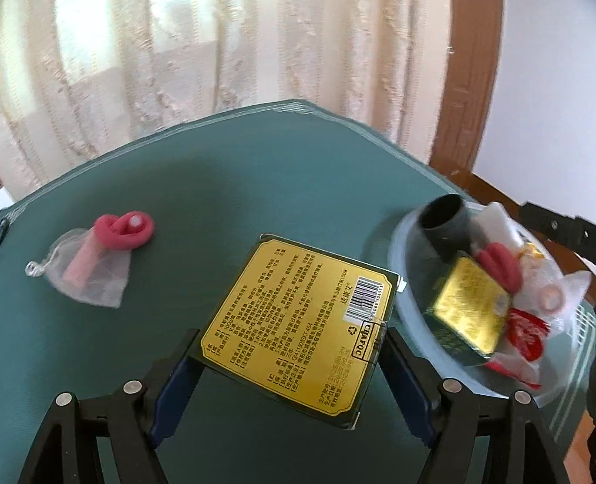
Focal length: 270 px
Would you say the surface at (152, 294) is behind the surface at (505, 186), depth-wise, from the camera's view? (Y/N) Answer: N
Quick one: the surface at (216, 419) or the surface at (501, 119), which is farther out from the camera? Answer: surface at (501, 119)
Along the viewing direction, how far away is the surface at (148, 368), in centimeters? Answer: 16.2
